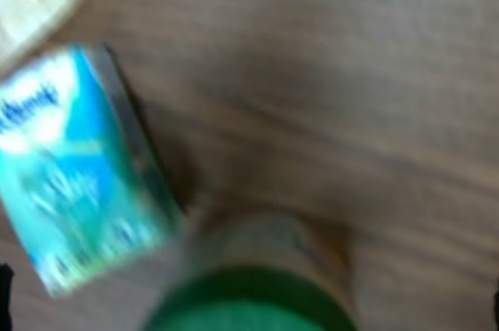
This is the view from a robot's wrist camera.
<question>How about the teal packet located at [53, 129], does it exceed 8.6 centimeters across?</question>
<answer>No</answer>
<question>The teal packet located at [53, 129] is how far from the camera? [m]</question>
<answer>0.188</answer>
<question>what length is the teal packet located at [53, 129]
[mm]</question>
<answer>75</answer>
